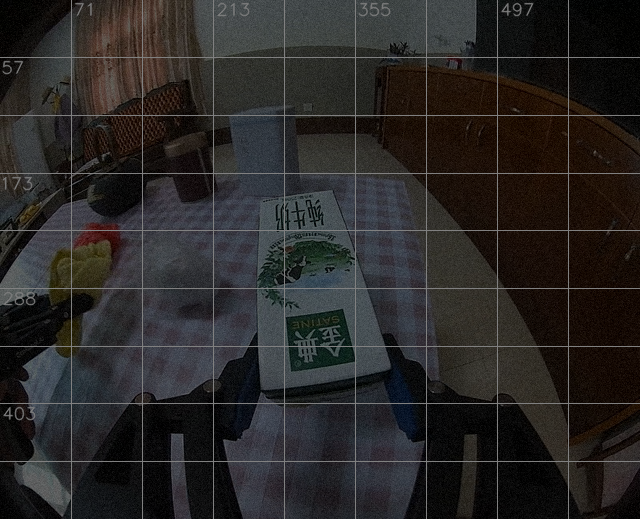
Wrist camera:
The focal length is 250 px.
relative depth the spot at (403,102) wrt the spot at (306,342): 122.1 cm
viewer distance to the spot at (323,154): 176.4 cm
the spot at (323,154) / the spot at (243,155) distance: 167.5 cm
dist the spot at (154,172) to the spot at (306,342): 227.0 cm
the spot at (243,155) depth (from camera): 29.3 cm
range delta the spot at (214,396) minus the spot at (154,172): -153.4 cm
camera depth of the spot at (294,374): 8.9 cm
